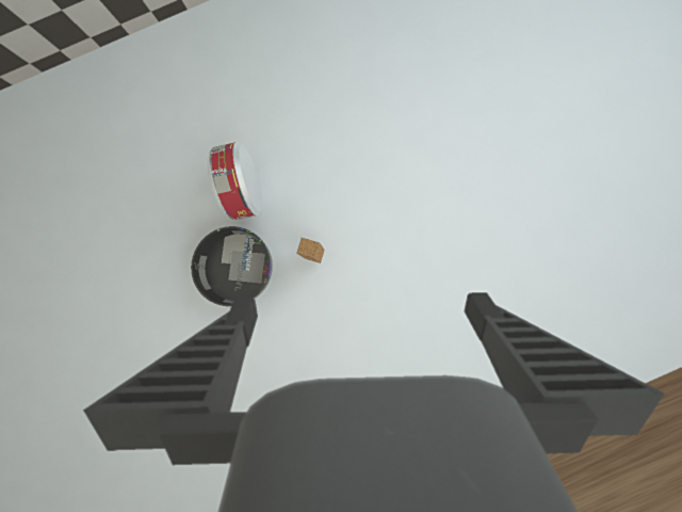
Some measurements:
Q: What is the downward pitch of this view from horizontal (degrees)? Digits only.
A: 84
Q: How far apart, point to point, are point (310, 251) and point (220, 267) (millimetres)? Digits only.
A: 136
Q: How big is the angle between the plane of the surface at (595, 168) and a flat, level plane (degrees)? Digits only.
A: 0
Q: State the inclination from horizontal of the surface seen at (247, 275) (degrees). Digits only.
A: 0
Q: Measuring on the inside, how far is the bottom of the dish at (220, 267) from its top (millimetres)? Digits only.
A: 25
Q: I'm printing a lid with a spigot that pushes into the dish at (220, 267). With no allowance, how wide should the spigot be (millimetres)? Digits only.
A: 90
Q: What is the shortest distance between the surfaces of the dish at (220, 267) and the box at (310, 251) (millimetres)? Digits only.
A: 37
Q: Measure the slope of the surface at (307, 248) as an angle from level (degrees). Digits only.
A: 0
